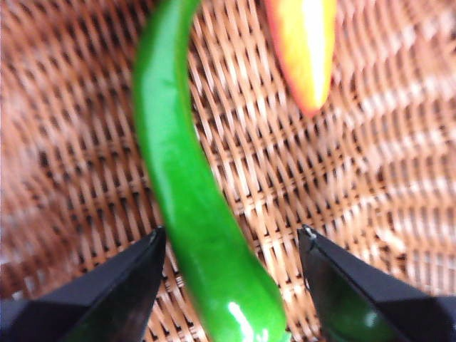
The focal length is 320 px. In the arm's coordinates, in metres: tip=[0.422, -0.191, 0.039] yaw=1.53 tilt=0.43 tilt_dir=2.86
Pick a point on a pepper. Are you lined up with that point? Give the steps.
Pepper: at (235, 295)
Spot straight below the gripper: (233, 236)
Offset right in the image ≈ -0.001 m
Offset up in the image ≈ -0.017 m
Image right, in the arm's axes = (cos(yaw), sin(yaw)) = (cos(1.53), sin(1.53)) = (0.041, 0.999)
Image up, in the arm's axes = (-sin(yaw), cos(yaw)) = (-0.999, 0.041)
Move = offset right × image right + offset up × image up = -0.001 × (0.041, 0.999) + (-0.017) × (-0.999, 0.041) = (0.017, -0.002) m
Goal = tip + move = (0.422, -0.191) + (0.017, -0.002) = (0.439, -0.193) m
Distance to move = √(0.017² + (-0.002)²) = 0.017 m
Lined up (within 0.02 m)? 0.017 < 0.02, so yes
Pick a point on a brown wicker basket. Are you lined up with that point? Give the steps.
Brown wicker basket: at (363, 171)
Spot straight below the gripper: (233, 236)
Offset right in the image ≈ 0.064 m
Offset up in the image ≈ 0.029 m
Image right, in the arm's axes = (cos(yaw), sin(yaw)) = (cos(1.53), sin(1.53)) = (0.041, 0.999)
Image up, in the arm's axes = (-sin(yaw), cos(yaw)) = (-0.999, 0.041)
Move = offset right × image right + offset up × image up = 0.064 × (0.041, 0.999) + 0.029 × (-0.999, 0.041) = (-0.026, 0.065) m
Goal = tip + move = (0.422, -0.191) + (-0.026, 0.065) = (0.396, -0.126) m
Distance to move = √((-0.026)² + 0.065²) = 0.070 m
Lined up (within 0.02 m)? 0.070 ≥ 0.02, so no
